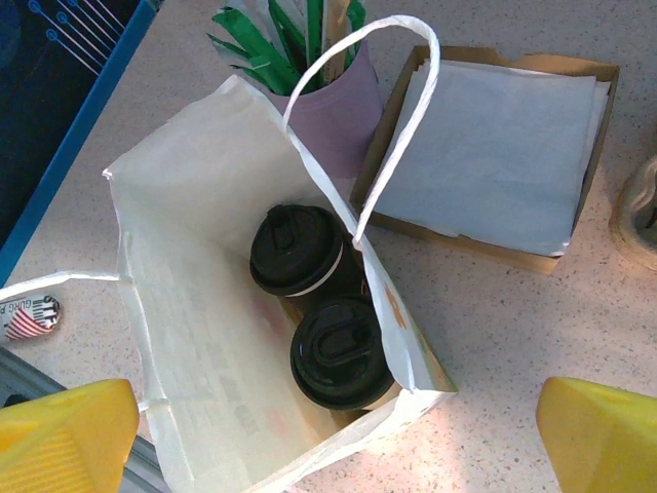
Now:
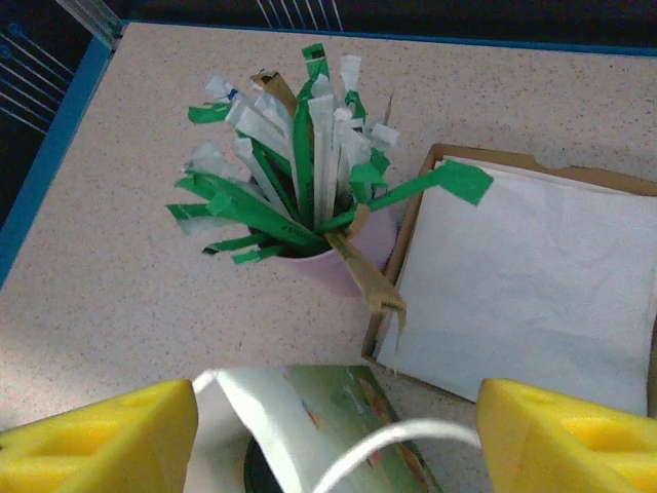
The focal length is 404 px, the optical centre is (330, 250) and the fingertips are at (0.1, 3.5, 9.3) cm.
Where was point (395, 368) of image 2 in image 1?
[381, 212]
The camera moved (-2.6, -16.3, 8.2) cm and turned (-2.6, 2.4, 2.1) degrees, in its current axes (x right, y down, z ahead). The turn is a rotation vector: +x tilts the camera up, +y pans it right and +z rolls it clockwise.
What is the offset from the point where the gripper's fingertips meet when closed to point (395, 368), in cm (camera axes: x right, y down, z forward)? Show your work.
Same point in image 1: (381, 212)
Lens distortion: small
Corrected for the turn = (381, 212) rotated by (2.6, -2.4, -2.1) degrees = (362, 192)
Shift in y = 192 − 368 = -176 px
Pixels from centre = 192 − 250 = -58 px
Depth = (focal length × move down − pixels from centre × move ahead) ÷ shift = (404 × (-16.3) − (-58) × 8.2) ÷ (-176) = (-6585.2 − (-475.6)) ÷ (-176) = -6109.6 ÷ (-176) = 34.7 cm
Right of the camera = (x − centre x) × depth ÷ focal length = (395 − 330) × 34.7 ÷ 404 = 5.6 cm
Down from the camera = (y − centre y) × depth ÷ focal length = (368 − 250) × 34.7 ÷ 404 = 10.1 cm
Offset = (right, down, depth) − fingertips = (5.6, 10.1, 34.7) − (0.1, 3.5, 9.3) = (5.5, 6.6, 25.4) cm
Between the fingers? no
